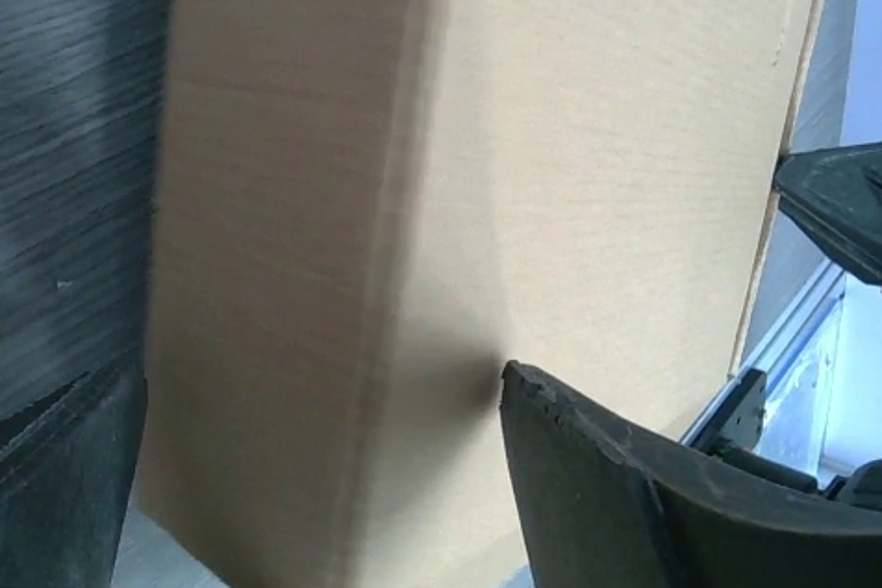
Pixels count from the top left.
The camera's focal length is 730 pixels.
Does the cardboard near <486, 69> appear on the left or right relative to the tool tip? right
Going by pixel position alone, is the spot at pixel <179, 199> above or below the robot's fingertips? above
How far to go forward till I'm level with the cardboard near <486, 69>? 2.4 cm
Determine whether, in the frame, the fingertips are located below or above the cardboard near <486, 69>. below
